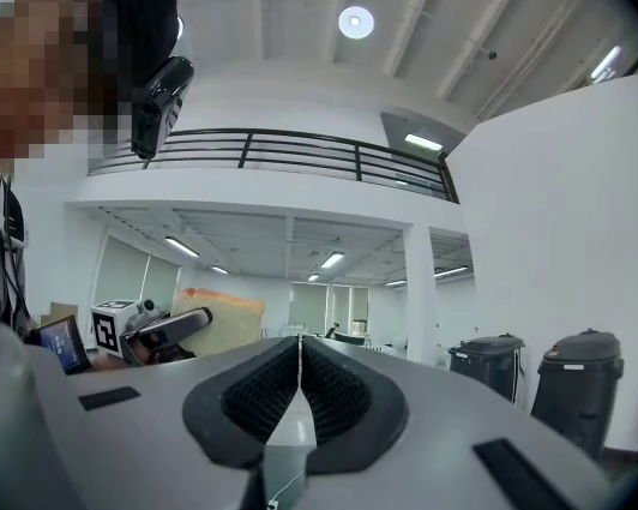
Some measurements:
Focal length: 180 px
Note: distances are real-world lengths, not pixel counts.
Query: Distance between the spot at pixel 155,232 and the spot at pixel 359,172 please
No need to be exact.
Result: 4.2 metres
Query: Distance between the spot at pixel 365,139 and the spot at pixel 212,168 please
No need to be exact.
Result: 2.4 metres
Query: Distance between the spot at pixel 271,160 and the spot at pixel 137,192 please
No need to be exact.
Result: 1.8 metres
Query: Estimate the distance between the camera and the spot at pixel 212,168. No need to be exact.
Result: 1.7 metres
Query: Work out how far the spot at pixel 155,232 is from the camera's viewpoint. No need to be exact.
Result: 3.0 metres
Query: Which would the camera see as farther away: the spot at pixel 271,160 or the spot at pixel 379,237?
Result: the spot at pixel 379,237
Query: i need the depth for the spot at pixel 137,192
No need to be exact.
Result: 1.5 metres
